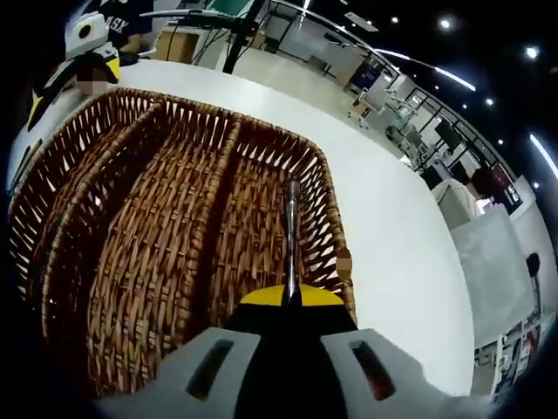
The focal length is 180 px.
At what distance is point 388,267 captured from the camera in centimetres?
19.4

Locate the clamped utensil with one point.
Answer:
[290,235]

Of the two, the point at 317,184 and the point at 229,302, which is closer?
the point at 229,302

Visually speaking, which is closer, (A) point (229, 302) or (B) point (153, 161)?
(A) point (229, 302)

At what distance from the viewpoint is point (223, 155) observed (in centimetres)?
11.2

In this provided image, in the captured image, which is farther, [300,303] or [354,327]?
[300,303]

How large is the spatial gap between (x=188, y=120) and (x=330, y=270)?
0.174m

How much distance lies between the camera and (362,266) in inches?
6.89

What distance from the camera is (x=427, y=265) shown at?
0.805ft

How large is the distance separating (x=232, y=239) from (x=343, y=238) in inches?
3.01

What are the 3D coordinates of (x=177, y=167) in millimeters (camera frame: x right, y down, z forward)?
(-99, -33, 139)

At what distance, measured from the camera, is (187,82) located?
0.249 meters

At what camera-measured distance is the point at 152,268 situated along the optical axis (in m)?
0.087

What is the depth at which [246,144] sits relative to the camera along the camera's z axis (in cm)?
16.9

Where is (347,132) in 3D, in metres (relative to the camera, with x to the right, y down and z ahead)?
(0.138, -0.170, 0.398)

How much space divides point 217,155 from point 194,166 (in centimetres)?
2.7

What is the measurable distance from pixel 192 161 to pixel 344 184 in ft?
0.638

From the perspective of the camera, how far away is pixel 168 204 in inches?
4.64
